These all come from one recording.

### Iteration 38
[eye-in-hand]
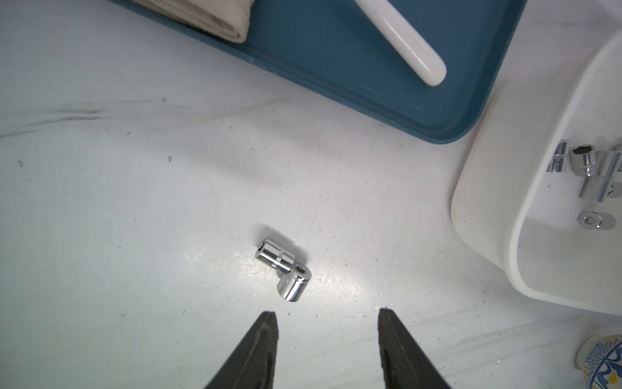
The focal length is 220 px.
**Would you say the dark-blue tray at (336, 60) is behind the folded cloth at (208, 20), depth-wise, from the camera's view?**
Yes.

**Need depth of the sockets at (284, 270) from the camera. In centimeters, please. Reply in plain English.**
Close to 15.5 centimetres.

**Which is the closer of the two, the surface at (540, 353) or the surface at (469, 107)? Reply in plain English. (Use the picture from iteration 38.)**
The closer one is the surface at (469, 107).


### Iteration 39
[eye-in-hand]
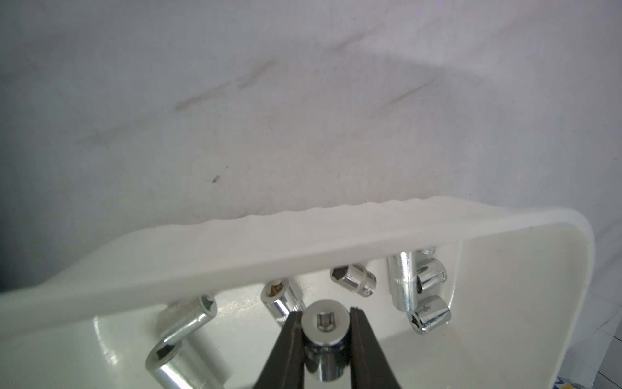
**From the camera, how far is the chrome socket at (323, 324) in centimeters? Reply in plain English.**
Around 8.0 centimetres.

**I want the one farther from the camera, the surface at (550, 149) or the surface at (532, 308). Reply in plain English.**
The surface at (550, 149) is deeper.

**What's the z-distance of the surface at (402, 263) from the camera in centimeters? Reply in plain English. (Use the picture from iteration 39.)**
14.0 centimetres.

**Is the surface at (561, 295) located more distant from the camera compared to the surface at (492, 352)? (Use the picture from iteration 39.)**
No.


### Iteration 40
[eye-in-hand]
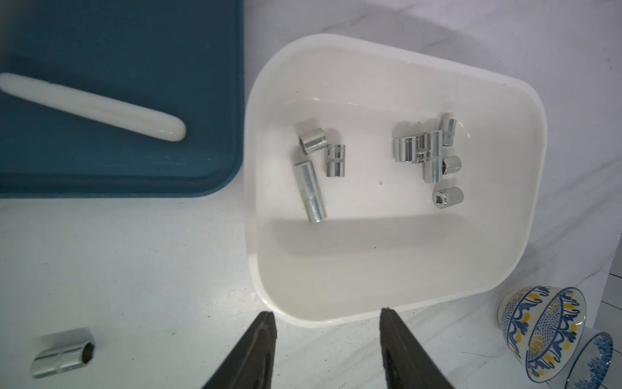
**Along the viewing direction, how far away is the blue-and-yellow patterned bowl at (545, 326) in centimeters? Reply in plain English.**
The depth is 29.9 centimetres.

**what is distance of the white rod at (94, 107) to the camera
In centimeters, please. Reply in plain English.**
That's 12.5 centimetres.

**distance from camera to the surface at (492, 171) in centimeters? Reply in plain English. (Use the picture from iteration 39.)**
The camera is 15.6 centimetres from the surface at (492, 171).

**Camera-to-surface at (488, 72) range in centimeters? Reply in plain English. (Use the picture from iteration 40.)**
15.0 centimetres or so.

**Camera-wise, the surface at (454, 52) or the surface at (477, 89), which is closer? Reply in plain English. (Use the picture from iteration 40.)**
the surface at (477, 89)

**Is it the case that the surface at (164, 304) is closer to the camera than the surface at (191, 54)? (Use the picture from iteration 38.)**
No.

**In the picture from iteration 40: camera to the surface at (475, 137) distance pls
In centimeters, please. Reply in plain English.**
That's 23.0 centimetres.

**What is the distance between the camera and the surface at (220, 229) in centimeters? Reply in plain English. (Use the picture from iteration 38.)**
Approximately 15.1 centimetres.

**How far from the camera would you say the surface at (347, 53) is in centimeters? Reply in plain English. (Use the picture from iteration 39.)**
Around 10.2 centimetres.

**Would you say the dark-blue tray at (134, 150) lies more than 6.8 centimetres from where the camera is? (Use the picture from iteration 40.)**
Yes.

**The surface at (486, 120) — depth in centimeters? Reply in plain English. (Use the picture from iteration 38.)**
Its depth is about 17.3 centimetres.

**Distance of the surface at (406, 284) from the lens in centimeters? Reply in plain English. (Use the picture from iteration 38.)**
Roughly 20.5 centimetres from the viewpoint.

